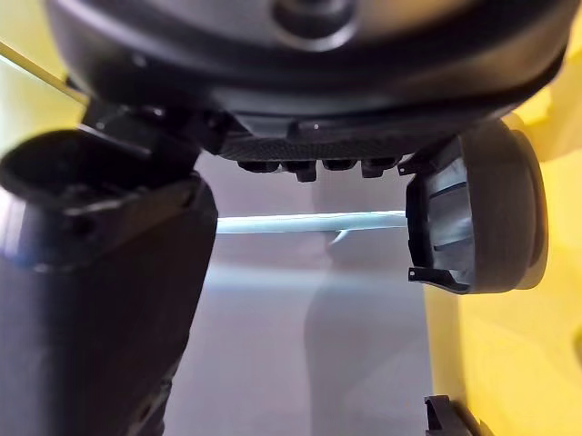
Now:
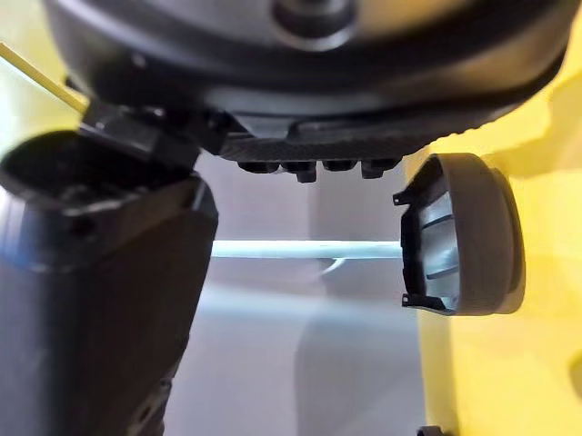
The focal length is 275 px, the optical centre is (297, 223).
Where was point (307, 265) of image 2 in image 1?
[312, 238]
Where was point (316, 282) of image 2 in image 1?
[322, 254]
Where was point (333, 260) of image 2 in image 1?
[338, 232]
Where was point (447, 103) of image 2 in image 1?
on the gripper
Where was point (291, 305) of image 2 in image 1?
[297, 278]
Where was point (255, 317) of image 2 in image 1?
[263, 291]
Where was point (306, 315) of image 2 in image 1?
[313, 287]
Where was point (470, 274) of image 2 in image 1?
[486, 251]
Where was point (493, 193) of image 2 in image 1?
[514, 158]
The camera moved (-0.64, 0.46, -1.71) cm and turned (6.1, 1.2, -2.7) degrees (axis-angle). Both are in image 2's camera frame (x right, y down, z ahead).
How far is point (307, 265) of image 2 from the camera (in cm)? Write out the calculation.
In image 1: (312, 238)
Lens distortion: small
Corrected for the turn = (312, 238) rotated by (-6.1, -1.2, 2.7) degrees = (305, 268)
Shift in y = 268 − 265 = 3 px, too small to triangulate
Depth by eye ≈ 76.0 cm
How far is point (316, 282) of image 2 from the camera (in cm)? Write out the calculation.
In image 1: (322, 254)
Lens distortion: small
Corrected for the turn = (322, 254) rotated by (-6.1, -1.2, 2.7) degrees = (314, 285)
Shift in y = 285 − 282 = 3 px, too small to triangulate
Depth by eye ≈ 75.8 cm
